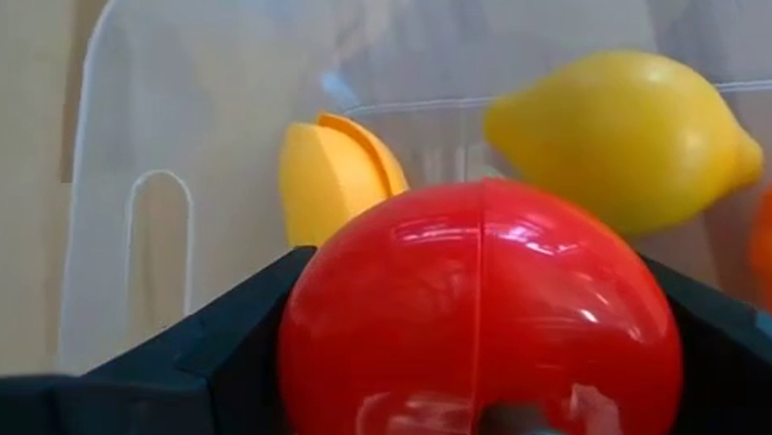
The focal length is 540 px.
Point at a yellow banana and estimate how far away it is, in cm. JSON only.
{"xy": [339, 177], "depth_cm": 13.2}
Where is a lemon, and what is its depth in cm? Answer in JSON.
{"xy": [626, 134], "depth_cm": 11.7}
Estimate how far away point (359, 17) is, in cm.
17.4
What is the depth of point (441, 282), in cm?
6.9
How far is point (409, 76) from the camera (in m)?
0.167
